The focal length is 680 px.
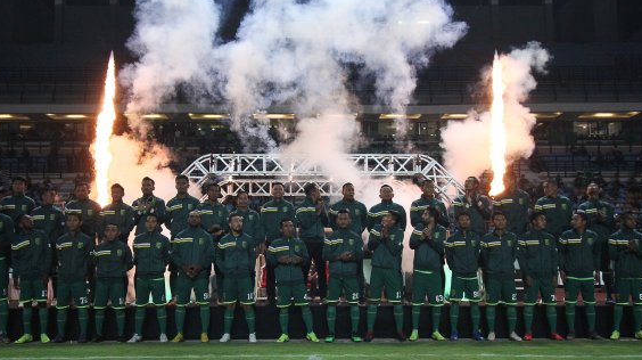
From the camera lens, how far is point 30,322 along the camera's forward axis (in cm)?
1152

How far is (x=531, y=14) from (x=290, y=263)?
125ft

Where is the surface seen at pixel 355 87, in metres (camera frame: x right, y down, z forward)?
(1.55, -4.15, 30.65)

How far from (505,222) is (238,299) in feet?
16.0

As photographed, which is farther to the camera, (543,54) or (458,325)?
(543,54)

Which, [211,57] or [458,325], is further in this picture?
[211,57]

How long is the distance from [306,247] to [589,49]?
117 ft

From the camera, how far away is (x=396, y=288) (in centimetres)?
1170

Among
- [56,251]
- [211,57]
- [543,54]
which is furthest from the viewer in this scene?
[543,54]

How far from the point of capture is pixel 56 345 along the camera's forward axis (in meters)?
11.0

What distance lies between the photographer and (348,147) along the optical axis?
23218mm

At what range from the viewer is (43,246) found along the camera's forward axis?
458 inches

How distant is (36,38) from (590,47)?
118 feet

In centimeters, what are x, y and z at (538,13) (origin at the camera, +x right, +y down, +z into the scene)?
(1416, -1083, 4475)

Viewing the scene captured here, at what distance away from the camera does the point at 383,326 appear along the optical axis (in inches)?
470

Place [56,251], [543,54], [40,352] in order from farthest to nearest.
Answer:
[543,54], [56,251], [40,352]

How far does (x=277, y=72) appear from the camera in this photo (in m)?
19.6

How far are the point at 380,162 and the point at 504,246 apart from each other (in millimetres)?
9354

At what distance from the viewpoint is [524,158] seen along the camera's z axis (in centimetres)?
3646

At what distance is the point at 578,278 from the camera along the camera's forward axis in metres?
11.9

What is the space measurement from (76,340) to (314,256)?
4487mm

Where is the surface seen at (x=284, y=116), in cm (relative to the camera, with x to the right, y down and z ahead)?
(-166, -282, 3056)

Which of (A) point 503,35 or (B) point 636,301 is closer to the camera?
(B) point 636,301
